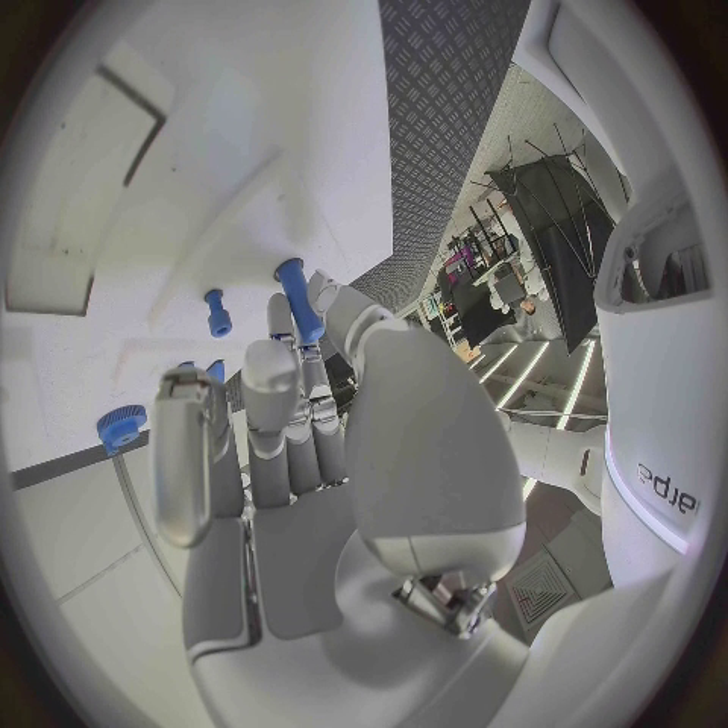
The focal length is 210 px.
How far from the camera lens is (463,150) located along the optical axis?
0.108 meters

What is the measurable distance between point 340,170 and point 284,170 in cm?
3.1

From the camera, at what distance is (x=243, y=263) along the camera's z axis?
0.324 feet

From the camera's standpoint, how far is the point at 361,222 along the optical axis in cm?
13.4

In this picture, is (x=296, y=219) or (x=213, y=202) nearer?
(x=213, y=202)

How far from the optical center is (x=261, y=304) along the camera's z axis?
0.147m

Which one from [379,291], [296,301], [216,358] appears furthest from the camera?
[379,291]

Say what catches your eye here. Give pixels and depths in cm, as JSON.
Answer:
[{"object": "small blue cylindrical peg", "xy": [299, 301], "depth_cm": 11.5}]

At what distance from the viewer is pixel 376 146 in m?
0.083

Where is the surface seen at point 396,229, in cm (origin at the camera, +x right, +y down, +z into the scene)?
(3.7, -10.1, 17.6)

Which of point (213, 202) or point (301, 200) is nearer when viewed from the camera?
point (213, 202)

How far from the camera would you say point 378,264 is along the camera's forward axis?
0.226 metres

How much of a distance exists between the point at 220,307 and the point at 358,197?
3.85 inches

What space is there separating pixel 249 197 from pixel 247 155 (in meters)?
0.017

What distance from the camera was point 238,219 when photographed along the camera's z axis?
75 mm

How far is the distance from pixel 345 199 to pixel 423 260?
9.39 inches

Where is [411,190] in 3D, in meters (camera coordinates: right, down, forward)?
(0.042, -0.107, 0.134)

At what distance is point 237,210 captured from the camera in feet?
0.232
